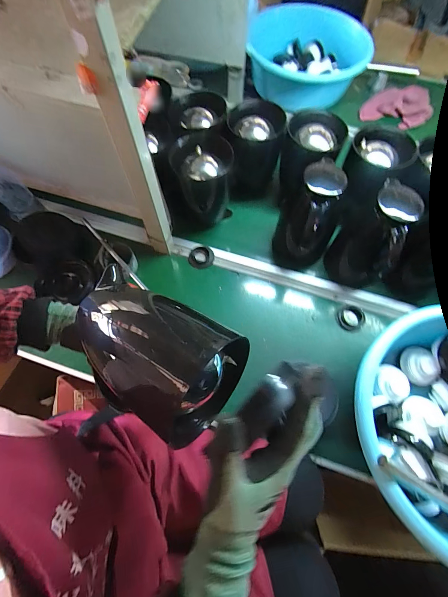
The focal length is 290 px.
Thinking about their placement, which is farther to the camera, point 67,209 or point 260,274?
point 67,209

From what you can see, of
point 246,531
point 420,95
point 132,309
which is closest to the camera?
point 246,531

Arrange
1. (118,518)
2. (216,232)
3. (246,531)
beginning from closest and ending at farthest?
(246,531)
(118,518)
(216,232)

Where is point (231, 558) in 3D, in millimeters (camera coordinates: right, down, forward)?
(6, 205, 231)

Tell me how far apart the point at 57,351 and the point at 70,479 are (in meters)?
0.376

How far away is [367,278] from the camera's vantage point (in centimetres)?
66.4

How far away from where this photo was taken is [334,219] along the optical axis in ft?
2.032

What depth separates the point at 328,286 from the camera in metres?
0.678

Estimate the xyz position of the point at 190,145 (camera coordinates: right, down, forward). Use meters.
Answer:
(-0.070, -0.323, 0.617)

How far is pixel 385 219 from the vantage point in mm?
528

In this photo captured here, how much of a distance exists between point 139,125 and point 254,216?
38.2 centimetres

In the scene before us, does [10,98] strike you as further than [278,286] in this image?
No

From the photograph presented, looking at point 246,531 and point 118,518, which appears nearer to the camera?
point 246,531

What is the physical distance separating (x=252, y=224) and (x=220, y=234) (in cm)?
8.6

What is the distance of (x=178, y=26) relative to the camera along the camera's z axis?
2.422 feet

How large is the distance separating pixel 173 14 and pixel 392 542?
1.208m

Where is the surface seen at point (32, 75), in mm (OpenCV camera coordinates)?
(-302, -351, 460)

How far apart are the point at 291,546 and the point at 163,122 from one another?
0.862m

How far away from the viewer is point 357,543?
52.1cm

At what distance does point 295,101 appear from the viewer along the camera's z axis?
905 mm

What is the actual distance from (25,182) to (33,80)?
0.294 m

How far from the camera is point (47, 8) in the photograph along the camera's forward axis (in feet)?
1.743

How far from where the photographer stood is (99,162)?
1.773 feet
